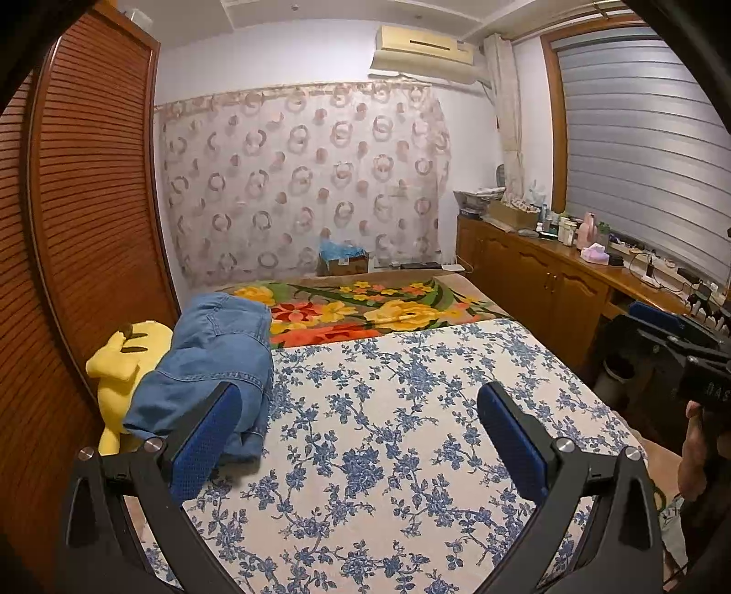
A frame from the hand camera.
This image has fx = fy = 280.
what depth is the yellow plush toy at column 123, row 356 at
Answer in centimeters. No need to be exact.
48 centimeters.
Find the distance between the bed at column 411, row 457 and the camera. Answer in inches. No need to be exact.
12 inches.
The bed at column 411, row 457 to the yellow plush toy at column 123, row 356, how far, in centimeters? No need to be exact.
63 centimeters.
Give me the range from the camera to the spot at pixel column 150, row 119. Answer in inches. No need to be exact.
29 inches.
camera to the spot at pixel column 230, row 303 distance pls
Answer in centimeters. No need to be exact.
43 centimeters.
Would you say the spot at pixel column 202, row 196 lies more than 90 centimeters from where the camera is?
Yep.
